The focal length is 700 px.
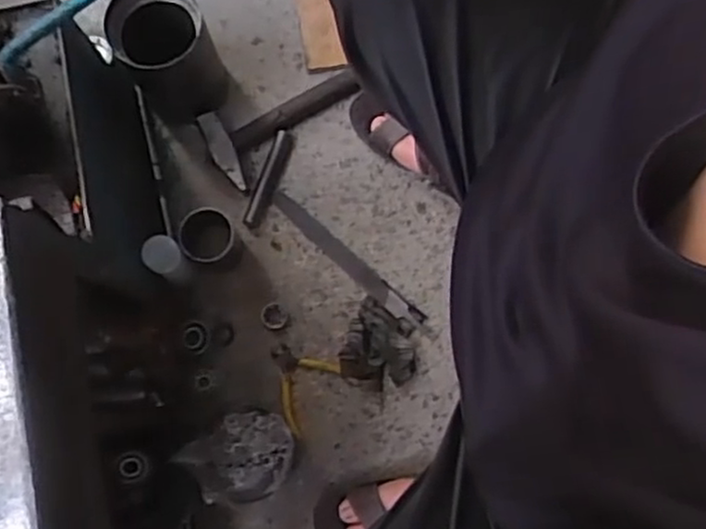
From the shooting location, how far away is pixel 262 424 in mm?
882

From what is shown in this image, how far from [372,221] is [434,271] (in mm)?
110

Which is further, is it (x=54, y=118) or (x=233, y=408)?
(x=233, y=408)

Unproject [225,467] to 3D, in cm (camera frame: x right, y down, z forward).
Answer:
(-15.9, 25.4, 87.1)

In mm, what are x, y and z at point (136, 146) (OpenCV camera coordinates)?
(-316, -172, 1016)

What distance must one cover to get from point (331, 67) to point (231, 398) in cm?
48.5

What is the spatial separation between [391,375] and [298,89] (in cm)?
42.7

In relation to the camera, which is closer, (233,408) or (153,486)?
(153,486)

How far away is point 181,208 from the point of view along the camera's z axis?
96.7 centimetres

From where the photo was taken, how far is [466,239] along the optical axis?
0.52 metres

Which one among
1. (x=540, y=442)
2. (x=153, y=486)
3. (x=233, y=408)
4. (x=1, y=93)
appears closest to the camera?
(x=540, y=442)

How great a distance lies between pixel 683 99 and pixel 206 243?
717 mm

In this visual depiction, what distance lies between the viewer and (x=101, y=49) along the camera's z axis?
0.94 metres

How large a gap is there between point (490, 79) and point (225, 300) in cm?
53.0

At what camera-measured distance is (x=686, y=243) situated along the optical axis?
11.34 inches

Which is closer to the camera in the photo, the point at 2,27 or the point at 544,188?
the point at 544,188

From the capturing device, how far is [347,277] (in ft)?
3.14

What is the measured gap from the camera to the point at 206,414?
89.6cm

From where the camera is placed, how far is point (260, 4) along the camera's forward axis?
1029 millimetres

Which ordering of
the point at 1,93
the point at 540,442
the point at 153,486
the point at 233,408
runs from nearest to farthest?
the point at 540,442 < the point at 1,93 < the point at 153,486 < the point at 233,408

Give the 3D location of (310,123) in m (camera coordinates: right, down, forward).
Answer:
(-0.061, -0.201, 0.996)

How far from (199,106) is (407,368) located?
1.544 ft

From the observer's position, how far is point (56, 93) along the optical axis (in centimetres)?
74.3
